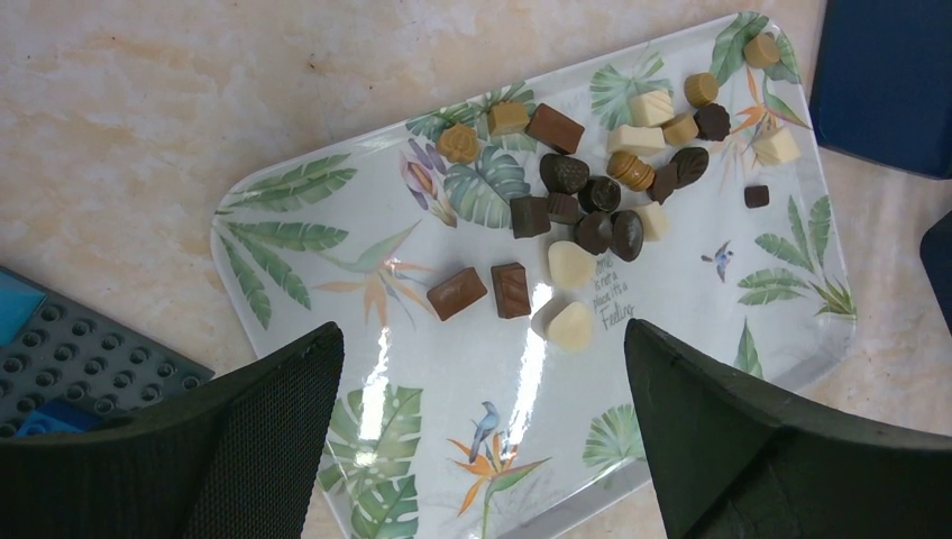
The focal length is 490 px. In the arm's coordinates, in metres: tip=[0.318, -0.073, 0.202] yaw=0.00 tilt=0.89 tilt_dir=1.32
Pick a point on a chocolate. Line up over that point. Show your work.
Chocolate: pixel (457, 292)
Going straight down, the gripper lands at: (405, 295)
Gap right in the picture: about 0.030 m
Gap up in the picture: about 0.003 m
Picture right, in the arm's axes = (cos(yaw), sin(yaw)) = (cos(0.00), sin(0.00)) = (1.000, 0.000)
Picture up, in the arm's axes = (-sin(yaw), cos(yaw)) = (0.000, 1.000)
Move = gap right * picture right + gap up * picture up = 0.030 * (1.000, 0.000) + 0.003 * (0.000, 1.000) = (0.030, 0.003) m
Goal = tip + move = (0.318, -0.073) + (0.030, 0.003) = (0.348, -0.070) m
Distance to move = sqrt(0.030^2 + 0.003^2) = 0.030 m
Lined up already (within 0.02 m)? 0.030 >= 0.02, so no
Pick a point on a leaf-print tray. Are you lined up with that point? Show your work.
Leaf-print tray: pixel (355, 224)
Going straight down, the gripper lands at: (405, 295)
Gap right in the picture: about -0.032 m
Gap up in the picture: about 0.046 m
Picture right, in the arm's axes = (cos(yaw), sin(yaw)) = (cos(0.00), sin(0.00)) = (1.000, 0.000)
Picture up, in the arm's axes = (-sin(yaw), cos(yaw)) = (0.000, 1.000)
Move = gap right * picture right + gap up * picture up = -0.032 * (1.000, 0.000) + 0.046 * (0.000, 1.000) = (-0.032, 0.046) m
Goal = tip + move = (0.318, -0.073) + (-0.032, 0.046) = (0.286, -0.027) m
Distance to move = sqrt((-0.032)^2 + 0.046^2) = 0.056 m
Lined up (within 0.02 m)? 0.056 >= 0.02, so no
